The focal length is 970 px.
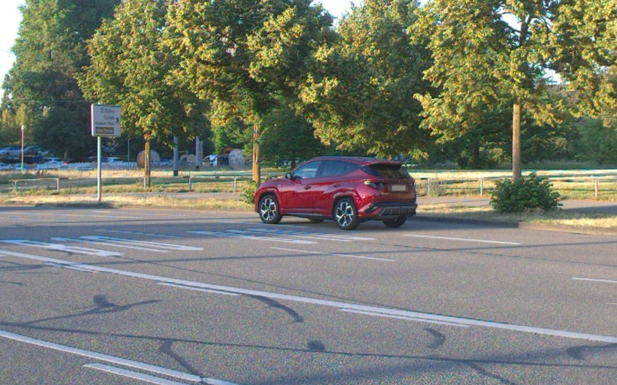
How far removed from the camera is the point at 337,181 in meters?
22.7

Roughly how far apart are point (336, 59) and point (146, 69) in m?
13.9

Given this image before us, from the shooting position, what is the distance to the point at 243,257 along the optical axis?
50.7 feet

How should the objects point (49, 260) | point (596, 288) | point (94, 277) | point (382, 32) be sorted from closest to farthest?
point (596, 288) < point (94, 277) < point (49, 260) < point (382, 32)

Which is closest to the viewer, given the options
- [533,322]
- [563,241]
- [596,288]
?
[533,322]

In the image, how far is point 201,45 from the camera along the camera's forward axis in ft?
102

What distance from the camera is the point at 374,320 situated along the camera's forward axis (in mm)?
9441

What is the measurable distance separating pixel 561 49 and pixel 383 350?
61.3 feet

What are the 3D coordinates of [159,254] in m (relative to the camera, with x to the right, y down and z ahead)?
(-2.42, 0.96, 15.84)

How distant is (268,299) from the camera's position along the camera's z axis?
35.7ft

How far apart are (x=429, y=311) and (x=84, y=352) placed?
3835 mm

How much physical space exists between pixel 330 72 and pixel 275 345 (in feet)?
82.8

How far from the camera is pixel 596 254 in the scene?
54.4 feet

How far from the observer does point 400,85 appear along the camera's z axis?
1479 inches

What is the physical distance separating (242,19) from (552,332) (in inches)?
998

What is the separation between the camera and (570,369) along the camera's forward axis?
287 inches

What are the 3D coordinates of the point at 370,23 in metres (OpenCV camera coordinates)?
(2.49, -6.56, 38.85)

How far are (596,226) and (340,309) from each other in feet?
45.2

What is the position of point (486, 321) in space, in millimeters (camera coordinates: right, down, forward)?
(1734, 1197, 9435)

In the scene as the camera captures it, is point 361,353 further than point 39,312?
No

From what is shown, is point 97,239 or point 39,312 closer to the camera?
point 39,312

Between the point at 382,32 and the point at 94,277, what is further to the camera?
the point at 382,32

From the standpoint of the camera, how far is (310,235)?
20.3m
